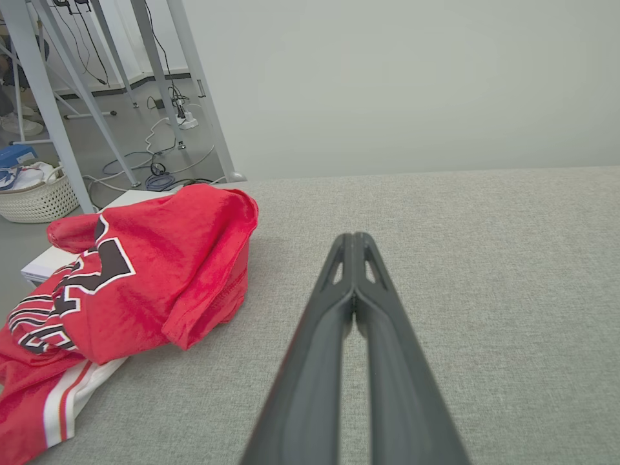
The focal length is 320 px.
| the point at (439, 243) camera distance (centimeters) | 30.5 |
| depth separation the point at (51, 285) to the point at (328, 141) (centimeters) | 39.1 |
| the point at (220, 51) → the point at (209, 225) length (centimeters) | 47.6 |
